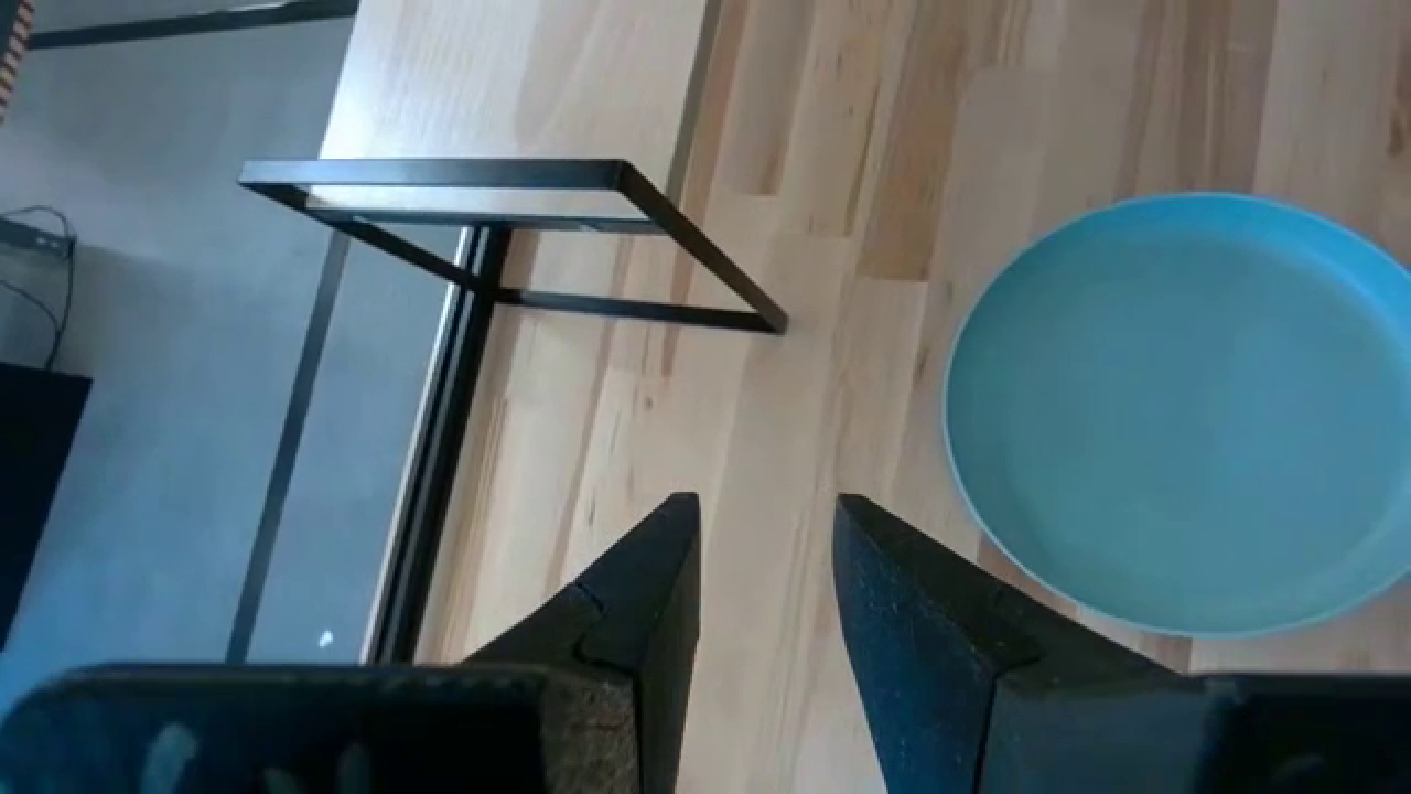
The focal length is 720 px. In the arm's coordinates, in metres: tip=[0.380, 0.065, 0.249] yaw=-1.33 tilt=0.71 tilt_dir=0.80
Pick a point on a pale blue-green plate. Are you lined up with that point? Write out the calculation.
Pale blue-green plate: pixel (1193, 420)
Going straight down, the gripper lands at: (960, 561)
Offset right in the image: about 0.102 m
Offset up in the image: about 0.058 m
Image right, in the arm's axes = (cos(yaw), sin(yaw)) = (cos(-1.33), sin(-1.33)) = (0.238, -0.971)
Image up, in the arm's axes = (-sin(yaw), cos(yaw)) = (0.971, 0.238)
Move = offset right * image right + offset up * image up = 0.102 * (0.238, -0.971) + 0.058 * (0.971, 0.238) = (0.081, -0.085) m
Goal = tip + move = (0.380, 0.065) + (0.081, -0.085) = (0.461, -0.020) m
Length of the move = sqrt(0.081^2 + (-0.085)^2) = 0.117 m
Lined up (within 0.02 m)? 0.117 >= 0.02, so no
